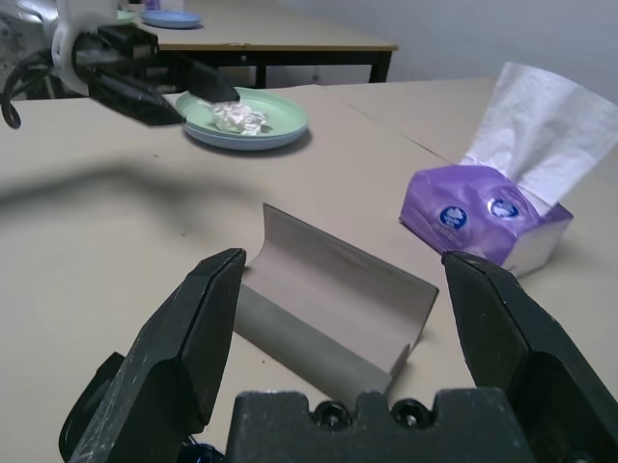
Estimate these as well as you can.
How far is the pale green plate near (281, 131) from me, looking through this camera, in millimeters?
543 mm.

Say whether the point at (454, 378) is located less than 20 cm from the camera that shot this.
No.

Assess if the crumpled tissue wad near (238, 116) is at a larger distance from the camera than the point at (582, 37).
No.

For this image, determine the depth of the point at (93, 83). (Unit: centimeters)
29.3 cm.

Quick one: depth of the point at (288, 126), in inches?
22.0 in.

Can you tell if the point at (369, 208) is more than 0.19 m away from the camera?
Yes.

